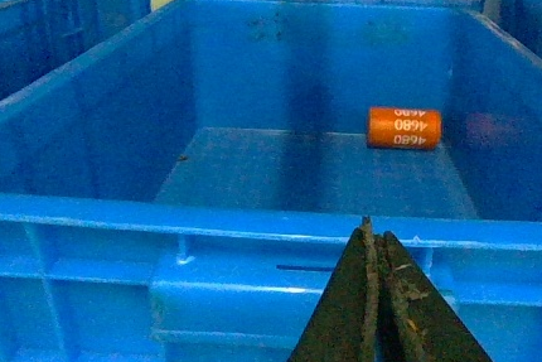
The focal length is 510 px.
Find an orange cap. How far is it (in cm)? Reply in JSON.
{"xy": [397, 129], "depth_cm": 54.7}
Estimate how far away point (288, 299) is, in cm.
16.9
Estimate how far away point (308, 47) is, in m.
0.559
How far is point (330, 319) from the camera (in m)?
0.072
